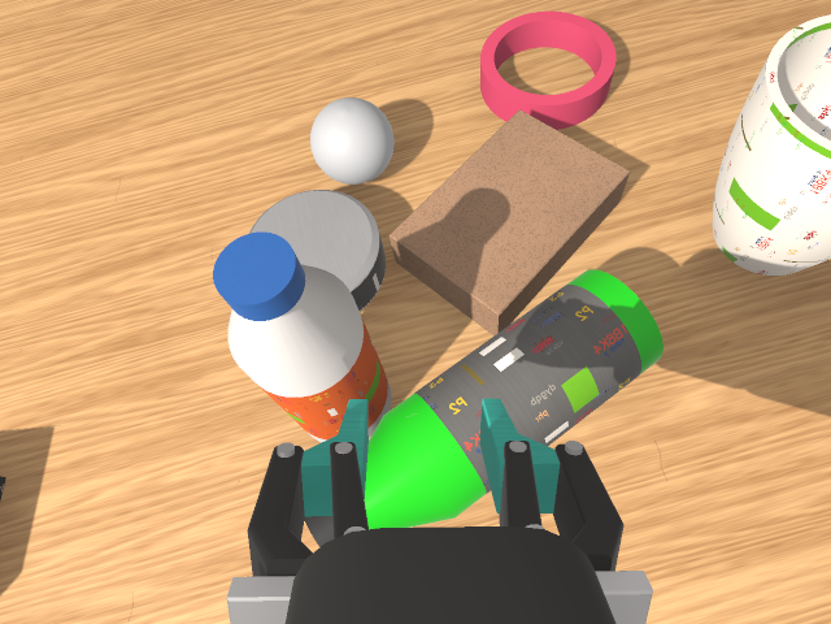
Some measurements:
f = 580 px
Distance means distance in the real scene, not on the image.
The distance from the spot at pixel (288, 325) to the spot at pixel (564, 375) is 5.3 inches.
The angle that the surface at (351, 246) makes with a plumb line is 90 deg.
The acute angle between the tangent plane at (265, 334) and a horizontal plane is 64 deg.
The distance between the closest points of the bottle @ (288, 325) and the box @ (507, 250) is 2.3 inches.
